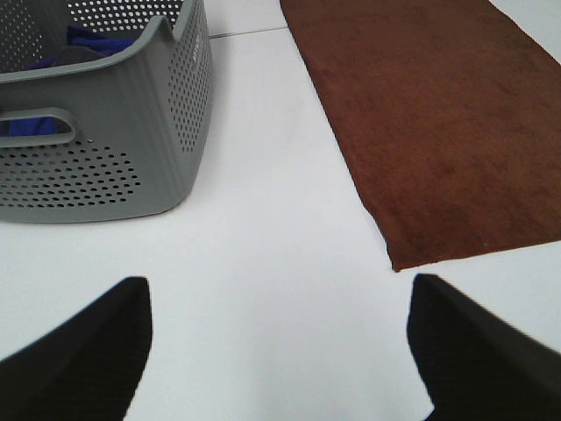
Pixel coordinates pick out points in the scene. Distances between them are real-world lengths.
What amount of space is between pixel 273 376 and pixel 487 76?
0.482m

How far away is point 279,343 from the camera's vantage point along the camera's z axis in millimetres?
367

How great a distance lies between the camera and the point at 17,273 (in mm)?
429

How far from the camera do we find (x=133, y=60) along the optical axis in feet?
1.083

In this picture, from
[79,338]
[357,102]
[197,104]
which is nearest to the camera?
[79,338]

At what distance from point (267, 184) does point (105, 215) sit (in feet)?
0.570

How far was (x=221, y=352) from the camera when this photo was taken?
366 mm

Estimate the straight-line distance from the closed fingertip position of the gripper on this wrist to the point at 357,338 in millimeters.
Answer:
271

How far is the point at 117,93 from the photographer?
339mm

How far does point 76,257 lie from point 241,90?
30.5cm

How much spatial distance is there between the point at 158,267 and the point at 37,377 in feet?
1.195

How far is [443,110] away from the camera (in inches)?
21.68

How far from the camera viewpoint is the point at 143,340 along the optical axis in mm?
113

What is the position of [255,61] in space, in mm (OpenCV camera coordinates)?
(-35, -194, 649)

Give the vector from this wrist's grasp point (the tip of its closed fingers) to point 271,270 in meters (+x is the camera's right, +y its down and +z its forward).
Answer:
(-0.007, 0.044, 0.293)

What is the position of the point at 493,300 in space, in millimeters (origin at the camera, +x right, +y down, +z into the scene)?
(188, 95, 382)

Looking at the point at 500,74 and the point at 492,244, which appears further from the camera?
the point at 500,74

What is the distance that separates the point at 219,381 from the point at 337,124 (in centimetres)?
32.8

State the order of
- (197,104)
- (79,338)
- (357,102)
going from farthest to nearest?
(357,102) → (197,104) → (79,338)

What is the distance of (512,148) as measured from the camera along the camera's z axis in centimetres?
49.9

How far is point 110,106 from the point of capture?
0.346 m

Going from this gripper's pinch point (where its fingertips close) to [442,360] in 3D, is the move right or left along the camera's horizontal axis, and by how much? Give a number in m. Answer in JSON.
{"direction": "right", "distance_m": 0.038}

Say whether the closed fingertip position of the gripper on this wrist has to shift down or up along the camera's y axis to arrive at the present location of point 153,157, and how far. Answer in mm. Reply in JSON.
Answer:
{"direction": "up", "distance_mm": 63}

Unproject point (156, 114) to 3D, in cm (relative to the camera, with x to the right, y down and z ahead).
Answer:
(-10.7, -6.7, 37.8)

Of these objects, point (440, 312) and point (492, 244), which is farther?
point (492, 244)

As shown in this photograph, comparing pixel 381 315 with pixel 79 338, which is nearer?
pixel 79 338

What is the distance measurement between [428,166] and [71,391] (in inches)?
18.29
